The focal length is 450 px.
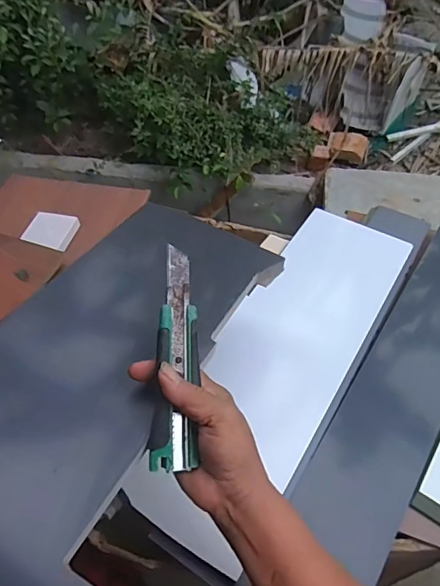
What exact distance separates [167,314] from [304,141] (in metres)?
1.680

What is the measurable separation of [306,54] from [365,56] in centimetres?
23.6

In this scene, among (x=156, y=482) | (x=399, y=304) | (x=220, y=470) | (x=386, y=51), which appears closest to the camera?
(x=220, y=470)

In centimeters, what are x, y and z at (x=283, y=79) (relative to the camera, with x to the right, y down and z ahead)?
(26.9, -90.7, 191.6)

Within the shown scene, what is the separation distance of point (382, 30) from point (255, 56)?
54.4cm

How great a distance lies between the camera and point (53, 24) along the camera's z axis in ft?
4.962

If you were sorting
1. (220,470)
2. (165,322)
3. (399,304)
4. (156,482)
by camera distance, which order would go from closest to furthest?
(220,470), (165,322), (156,482), (399,304)

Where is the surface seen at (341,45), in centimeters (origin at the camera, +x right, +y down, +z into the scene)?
(48.4, -98.1, 179.5)

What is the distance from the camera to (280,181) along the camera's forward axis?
177.3cm

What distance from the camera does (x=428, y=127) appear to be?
6.472ft

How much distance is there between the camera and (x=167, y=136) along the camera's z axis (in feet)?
5.216

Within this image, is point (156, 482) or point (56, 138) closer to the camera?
point (156, 482)

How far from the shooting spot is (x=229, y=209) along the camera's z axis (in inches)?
66.06

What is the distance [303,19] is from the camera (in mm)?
2049

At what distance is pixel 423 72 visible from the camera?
1.836m

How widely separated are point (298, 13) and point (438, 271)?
189.3 cm

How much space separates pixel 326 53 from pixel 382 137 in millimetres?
423

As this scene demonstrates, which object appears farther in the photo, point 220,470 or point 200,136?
point 200,136

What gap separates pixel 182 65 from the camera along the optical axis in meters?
1.744

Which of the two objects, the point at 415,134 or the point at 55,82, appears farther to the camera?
the point at 415,134

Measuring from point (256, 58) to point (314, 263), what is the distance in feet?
5.061

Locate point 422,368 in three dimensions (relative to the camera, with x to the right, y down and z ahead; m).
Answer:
(0.248, 0.093, 0.555)

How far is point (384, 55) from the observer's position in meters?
1.849
